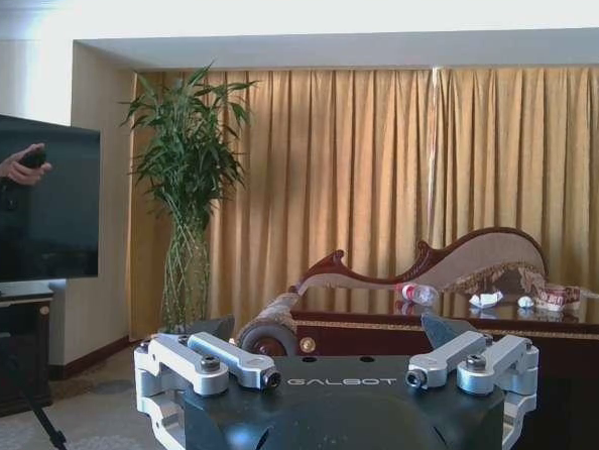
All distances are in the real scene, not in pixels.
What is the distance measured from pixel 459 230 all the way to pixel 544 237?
0.663m

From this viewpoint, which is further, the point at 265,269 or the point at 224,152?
the point at 265,269

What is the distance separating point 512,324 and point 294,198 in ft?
7.844

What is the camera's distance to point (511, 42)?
256.9cm

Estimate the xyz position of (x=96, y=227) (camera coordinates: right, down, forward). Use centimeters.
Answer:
(-130.5, 1.7, 257.5)

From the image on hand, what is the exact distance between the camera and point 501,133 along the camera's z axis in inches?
124.12

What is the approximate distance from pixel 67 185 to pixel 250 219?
136.5 centimetres

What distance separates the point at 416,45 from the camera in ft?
8.710

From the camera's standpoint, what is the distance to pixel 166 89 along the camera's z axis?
3166mm

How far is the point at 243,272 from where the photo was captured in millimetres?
3327

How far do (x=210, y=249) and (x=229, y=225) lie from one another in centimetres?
25.6

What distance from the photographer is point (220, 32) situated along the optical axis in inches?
100.81

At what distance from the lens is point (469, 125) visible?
3.175 metres

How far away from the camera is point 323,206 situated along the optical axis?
3283mm

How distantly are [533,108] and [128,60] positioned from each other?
3.185 metres

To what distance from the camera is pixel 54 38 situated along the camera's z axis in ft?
8.816

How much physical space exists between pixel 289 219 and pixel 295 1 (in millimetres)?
1585

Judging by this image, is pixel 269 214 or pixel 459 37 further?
pixel 269 214

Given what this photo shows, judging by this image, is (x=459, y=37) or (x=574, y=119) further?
(x=574, y=119)

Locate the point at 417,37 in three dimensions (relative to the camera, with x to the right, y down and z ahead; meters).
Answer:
(0.760, -1.198, 2.526)

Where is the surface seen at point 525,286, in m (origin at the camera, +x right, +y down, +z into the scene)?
(1.332, 0.359, 2.286)
